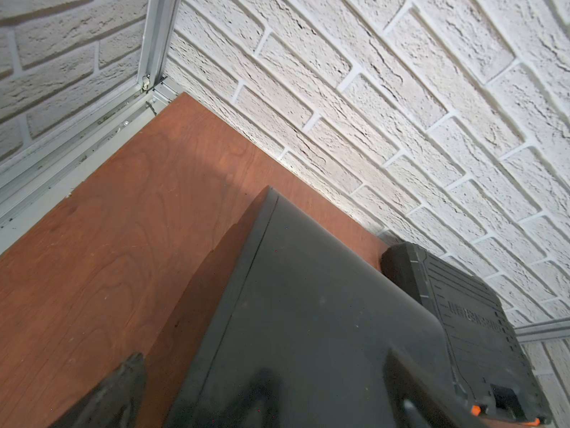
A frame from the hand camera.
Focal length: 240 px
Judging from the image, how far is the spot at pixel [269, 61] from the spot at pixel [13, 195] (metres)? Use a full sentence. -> The distance of the spot at pixel [269, 61] from the spot at pixel [13, 195] is about 0.397 m.
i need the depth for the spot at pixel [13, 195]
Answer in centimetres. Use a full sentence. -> From the lens, the spot at pixel [13, 195] is about 25.0 cm away.
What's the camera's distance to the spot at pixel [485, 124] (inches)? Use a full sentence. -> From the lens, the spot at pixel [485, 124] is about 17.0 in away.
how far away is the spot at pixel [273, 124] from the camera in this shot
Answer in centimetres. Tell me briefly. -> The spot at pixel [273, 124] sits 49.5 cm from the camera.
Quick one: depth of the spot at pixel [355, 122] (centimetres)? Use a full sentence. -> The distance between the lens and the spot at pixel [355, 122] is 46.7 cm.
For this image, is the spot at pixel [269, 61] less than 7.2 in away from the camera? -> no
